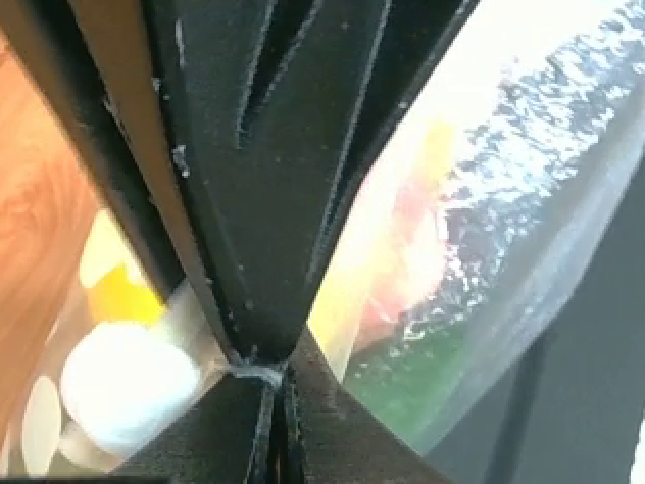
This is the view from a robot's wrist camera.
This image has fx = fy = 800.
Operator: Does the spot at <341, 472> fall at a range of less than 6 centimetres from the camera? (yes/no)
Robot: No
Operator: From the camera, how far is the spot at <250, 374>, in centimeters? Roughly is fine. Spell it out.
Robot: Eleven centimetres
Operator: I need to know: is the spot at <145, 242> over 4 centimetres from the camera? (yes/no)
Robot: Yes
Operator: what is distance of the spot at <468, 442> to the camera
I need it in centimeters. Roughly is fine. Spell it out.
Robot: Thirty-five centimetres
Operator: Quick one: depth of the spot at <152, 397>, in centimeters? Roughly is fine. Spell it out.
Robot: Ten centimetres
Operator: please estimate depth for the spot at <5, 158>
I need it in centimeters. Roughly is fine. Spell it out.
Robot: Thirty-one centimetres
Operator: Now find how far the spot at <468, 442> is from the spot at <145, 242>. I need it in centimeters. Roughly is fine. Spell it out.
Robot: Twenty-eight centimetres
